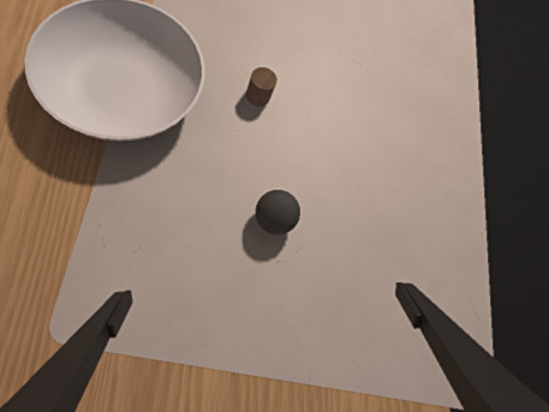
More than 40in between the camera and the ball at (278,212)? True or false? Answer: false
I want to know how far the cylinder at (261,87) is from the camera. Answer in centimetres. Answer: 46.1cm
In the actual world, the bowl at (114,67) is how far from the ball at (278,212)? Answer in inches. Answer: 9.0in
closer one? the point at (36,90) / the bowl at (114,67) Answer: the point at (36,90)
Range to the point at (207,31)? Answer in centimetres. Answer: 50.9cm
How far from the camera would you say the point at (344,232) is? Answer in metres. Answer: 0.460m
